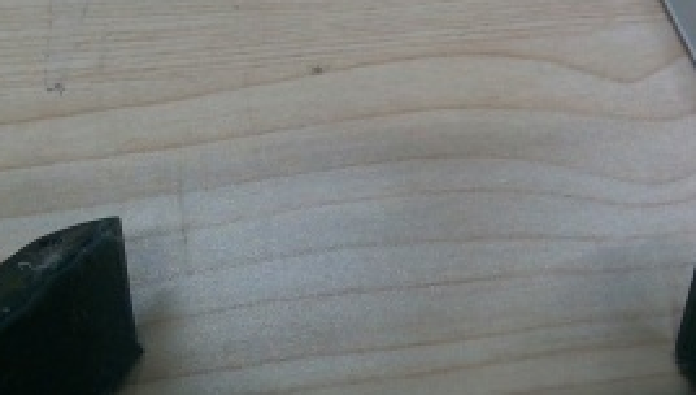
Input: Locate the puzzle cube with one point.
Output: not in frame
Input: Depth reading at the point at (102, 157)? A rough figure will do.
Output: 11cm
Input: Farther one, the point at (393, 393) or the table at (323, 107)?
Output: the table at (323, 107)
